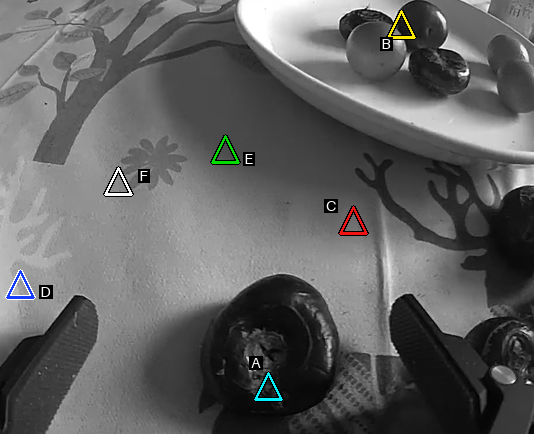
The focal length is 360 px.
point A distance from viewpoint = 0.097 meters
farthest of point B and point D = Point B
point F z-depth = 0.159 meters
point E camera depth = 0.173 meters
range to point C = 0.152 meters
